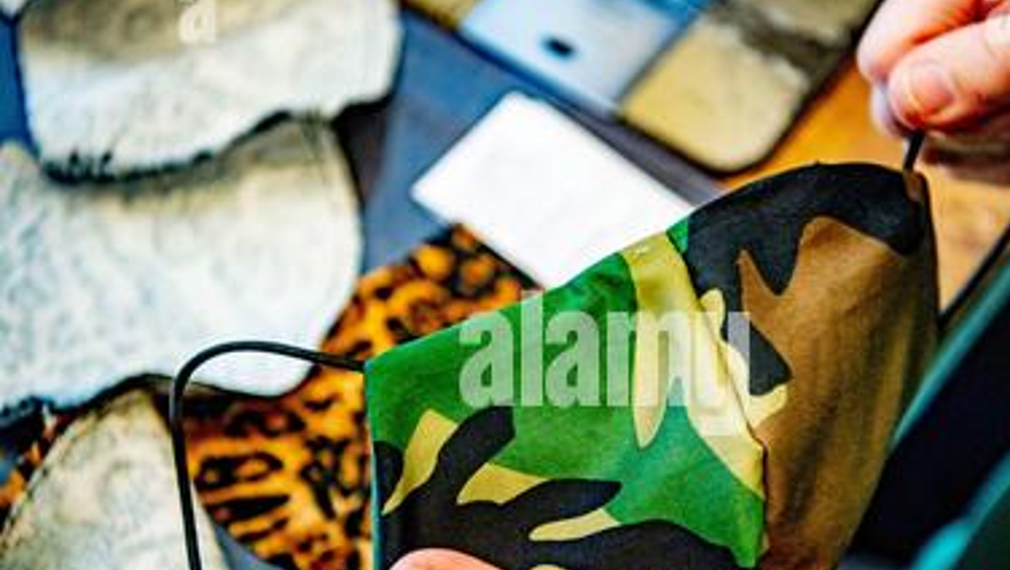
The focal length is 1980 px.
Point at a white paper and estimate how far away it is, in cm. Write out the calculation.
Position in the image: (546, 192)
Endpoints: (436, 165), (675, 221)
Size in the image = sqrt((675 - 436)**2 + (221 - 165)**2) = 245 px
True size ~ 9.1 cm
Depth = focal length * true size / size in the image = 1980 * 9.1 / 245 = 73.5 cm
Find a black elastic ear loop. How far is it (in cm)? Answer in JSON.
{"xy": [192, 520], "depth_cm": 56.8}
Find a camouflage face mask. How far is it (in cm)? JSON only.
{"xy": [664, 407], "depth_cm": 54.9}
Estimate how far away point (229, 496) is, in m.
0.670
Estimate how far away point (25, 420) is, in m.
0.665
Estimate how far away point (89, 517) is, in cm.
64.5
